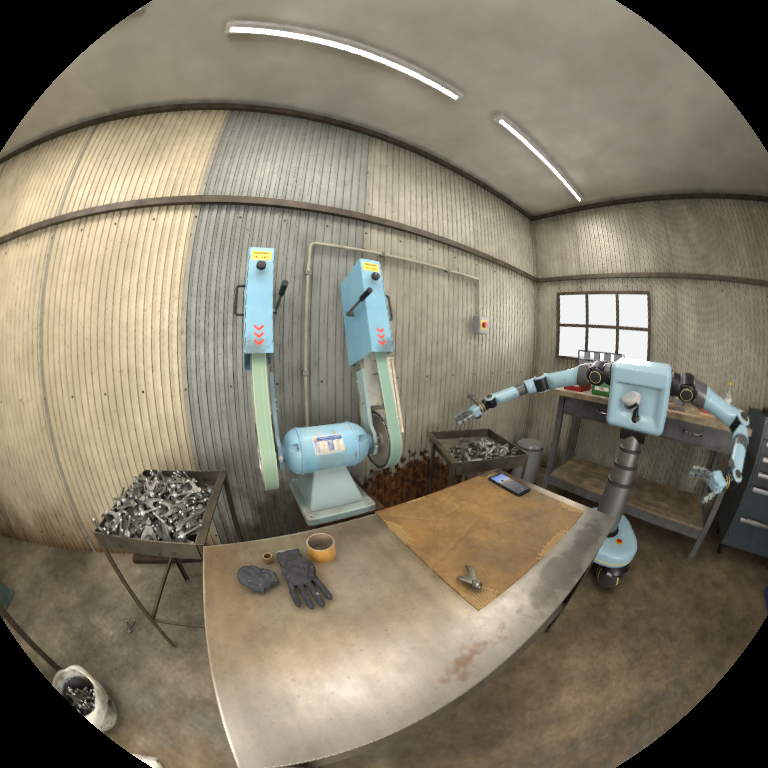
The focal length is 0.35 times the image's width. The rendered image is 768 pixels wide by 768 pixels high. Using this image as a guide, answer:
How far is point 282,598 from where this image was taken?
1.324 ft

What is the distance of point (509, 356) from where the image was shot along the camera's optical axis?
2.150m

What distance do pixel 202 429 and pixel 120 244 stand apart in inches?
40.35

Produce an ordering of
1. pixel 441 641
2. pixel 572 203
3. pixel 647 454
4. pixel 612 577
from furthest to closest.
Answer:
pixel 572 203 > pixel 647 454 > pixel 612 577 > pixel 441 641

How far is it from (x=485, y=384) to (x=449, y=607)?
180.9 cm

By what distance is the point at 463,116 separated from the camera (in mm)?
1001

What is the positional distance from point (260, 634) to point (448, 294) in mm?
1882

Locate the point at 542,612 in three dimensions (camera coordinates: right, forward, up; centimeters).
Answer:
(32.1, 33.9, -46.3)

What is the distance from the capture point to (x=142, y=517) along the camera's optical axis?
0.511m

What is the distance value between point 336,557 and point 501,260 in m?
2.320

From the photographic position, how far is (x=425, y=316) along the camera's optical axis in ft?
5.397

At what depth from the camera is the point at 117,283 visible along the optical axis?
754 millimetres

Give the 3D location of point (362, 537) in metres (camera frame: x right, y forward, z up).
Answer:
(-0.057, 0.638, -0.408)

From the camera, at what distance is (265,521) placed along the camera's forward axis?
1.289 metres

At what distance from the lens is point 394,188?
1.387 meters

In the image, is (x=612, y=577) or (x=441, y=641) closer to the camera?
(x=441, y=641)

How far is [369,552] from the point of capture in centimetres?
58.0

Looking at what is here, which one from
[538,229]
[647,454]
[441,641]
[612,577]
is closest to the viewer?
[441,641]

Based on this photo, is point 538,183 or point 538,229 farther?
point 538,229

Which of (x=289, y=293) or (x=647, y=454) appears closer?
(x=289, y=293)

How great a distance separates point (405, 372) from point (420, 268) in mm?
663

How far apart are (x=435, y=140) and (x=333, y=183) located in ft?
2.725

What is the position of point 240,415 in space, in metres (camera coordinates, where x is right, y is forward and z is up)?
(-0.691, 1.171, -0.152)
